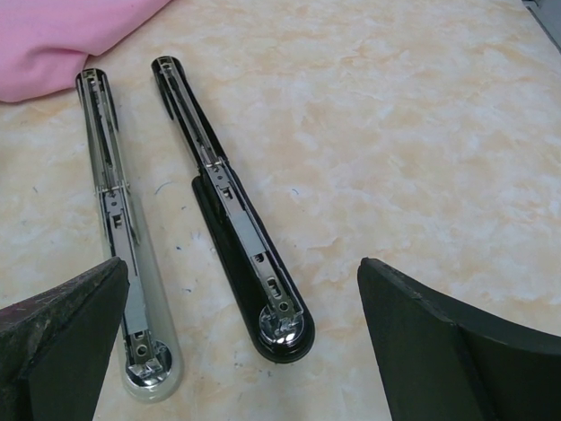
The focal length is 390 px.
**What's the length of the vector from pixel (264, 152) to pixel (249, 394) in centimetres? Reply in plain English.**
Estimated: 19.4 cm.

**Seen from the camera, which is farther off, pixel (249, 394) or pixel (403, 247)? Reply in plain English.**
Pixel (403, 247) is further away.

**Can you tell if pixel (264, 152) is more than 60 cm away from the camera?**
no

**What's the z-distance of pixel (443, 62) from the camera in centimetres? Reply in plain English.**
It's roughly 42.6 cm from the lens.

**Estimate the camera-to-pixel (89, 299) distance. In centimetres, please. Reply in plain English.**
The camera is 10.9 cm from pixel (89, 299).

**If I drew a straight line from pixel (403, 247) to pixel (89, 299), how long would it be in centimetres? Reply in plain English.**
The distance is about 24.0 cm.

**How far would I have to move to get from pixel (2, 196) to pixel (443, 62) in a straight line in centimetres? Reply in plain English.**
My estimate is 44.4 cm.

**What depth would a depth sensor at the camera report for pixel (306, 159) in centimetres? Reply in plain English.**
Estimated at 33.9 cm.

